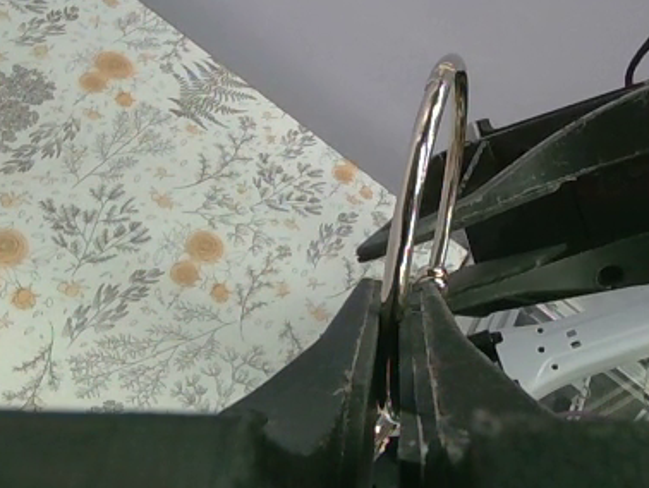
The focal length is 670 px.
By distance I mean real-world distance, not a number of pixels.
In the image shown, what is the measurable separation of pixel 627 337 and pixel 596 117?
384 millimetres

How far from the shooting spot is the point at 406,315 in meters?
0.118

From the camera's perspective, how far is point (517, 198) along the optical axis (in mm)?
223

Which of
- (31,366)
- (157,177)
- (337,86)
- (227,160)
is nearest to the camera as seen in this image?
(31,366)

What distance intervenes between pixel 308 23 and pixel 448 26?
0.622ft

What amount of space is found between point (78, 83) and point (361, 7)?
1.107 ft

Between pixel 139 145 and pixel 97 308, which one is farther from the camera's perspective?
pixel 139 145

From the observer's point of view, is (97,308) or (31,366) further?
(97,308)

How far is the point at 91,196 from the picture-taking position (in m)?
0.699

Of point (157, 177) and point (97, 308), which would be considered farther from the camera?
point (157, 177)

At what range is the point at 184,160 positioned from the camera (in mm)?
772

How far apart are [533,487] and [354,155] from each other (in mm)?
909

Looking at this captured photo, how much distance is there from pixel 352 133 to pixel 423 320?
814 mm

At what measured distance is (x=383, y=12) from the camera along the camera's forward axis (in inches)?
30.96

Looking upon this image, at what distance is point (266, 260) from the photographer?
0.737 m

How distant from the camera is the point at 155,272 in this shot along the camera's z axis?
2.226ft

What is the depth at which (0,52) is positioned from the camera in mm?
761

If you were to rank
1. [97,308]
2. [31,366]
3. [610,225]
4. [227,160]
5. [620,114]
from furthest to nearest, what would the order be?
[227,160] → [97,308] → [31,366] → [610,225] → [620,114]

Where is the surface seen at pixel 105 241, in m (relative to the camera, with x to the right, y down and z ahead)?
(-0.210, -0.003, 0.677)

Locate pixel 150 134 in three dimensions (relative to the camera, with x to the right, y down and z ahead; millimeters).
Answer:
(-194, -124, 774)

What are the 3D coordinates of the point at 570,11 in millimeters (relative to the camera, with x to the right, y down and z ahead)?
(262, -249, 676)

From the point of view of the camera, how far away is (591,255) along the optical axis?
0.226 m

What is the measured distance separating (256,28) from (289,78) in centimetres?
7.7
